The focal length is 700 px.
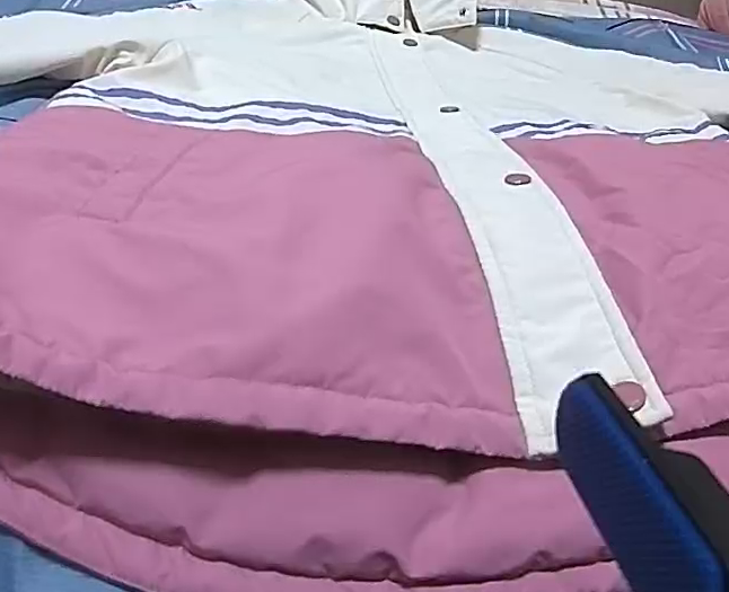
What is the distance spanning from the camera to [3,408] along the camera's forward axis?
216mm

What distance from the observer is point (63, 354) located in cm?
20.7

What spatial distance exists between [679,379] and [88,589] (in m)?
0.23

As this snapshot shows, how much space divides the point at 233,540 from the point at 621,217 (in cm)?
24.7

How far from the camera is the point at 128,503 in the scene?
21.2 cm

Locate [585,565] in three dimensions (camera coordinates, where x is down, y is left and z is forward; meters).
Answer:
(0.097, -0.079, 0.225)

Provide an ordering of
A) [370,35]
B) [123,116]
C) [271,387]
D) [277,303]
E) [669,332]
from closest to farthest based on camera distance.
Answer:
[271,387], [277,303], [669,332], [123,116], [370,35]

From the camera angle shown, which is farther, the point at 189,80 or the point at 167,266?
the point at 189,80

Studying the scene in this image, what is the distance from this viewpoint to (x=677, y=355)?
10.67 inches

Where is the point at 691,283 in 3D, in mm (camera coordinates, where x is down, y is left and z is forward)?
(-1, -152, 299)

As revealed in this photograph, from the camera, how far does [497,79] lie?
2.015 ft

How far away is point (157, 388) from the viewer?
211 mm

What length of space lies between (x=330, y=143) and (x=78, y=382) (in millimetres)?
238

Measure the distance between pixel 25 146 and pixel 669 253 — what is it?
1.070 ft

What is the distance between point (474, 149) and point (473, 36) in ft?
1.14

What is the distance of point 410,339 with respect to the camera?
0.25 meters

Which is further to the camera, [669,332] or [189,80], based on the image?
[189,80]

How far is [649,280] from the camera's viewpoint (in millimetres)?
299

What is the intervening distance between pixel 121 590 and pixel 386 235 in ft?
0.57

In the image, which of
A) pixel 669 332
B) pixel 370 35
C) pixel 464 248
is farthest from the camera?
pixel 370 35

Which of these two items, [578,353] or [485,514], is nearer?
[485,514]

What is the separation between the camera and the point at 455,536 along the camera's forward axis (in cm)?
22.3

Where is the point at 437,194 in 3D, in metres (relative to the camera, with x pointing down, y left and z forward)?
(-0.051, -0.038, 0.353)
